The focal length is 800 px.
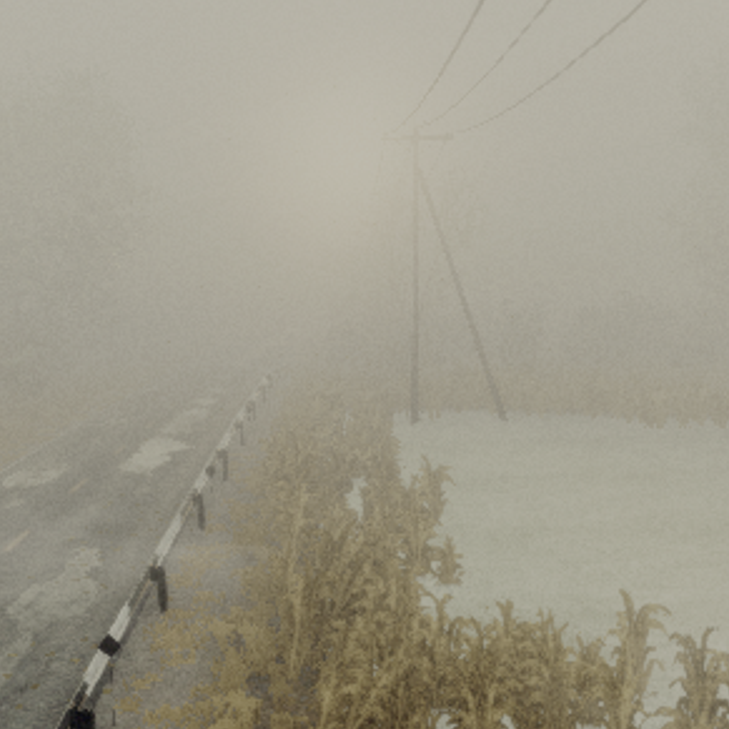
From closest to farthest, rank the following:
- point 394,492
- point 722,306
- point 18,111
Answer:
1. point 394,492
2. point 18,111
3. point 722,306

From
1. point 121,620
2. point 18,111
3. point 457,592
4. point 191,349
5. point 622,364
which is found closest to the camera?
point 121,620

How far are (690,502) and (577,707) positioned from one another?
43.5ft

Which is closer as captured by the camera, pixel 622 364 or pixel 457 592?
pixel 457 592

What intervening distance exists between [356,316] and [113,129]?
73.3 feet

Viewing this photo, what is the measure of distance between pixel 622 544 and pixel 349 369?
31.8 m

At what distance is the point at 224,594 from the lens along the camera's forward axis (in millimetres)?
16284

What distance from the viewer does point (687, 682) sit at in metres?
11.4

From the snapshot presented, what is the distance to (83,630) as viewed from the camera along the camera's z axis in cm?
1456

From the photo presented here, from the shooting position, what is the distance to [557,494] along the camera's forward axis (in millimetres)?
24859

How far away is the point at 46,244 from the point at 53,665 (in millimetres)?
29813

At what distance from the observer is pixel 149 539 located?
19473mm

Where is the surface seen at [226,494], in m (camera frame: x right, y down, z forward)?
(-4.19, 3.77, 23.93)

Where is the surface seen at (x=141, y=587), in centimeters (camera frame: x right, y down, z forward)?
(-414, 402, 1478)

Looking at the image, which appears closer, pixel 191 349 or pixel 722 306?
pixel 722 306

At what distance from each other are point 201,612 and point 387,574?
11.9 feet

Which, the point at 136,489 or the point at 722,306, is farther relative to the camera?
the point at 722,306

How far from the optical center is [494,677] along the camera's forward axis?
11.4 meters
